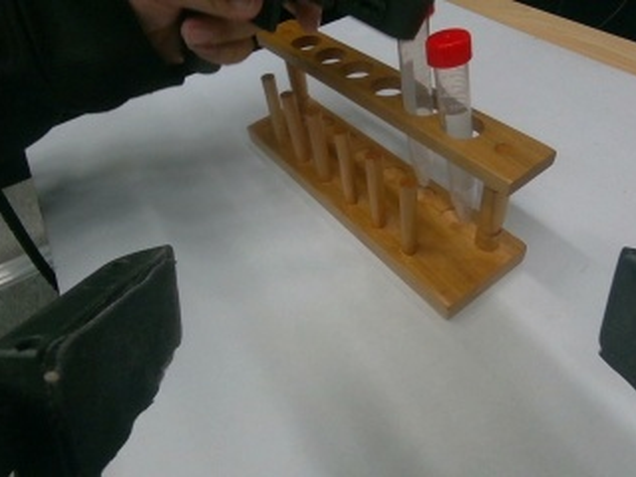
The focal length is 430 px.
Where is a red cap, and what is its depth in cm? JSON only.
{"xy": [450, 42], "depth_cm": 19.5}
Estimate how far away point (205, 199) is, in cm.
34.3
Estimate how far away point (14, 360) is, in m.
0.053
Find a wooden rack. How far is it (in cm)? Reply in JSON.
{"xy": [450, 255], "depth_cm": 26.2}
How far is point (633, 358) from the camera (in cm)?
7.9
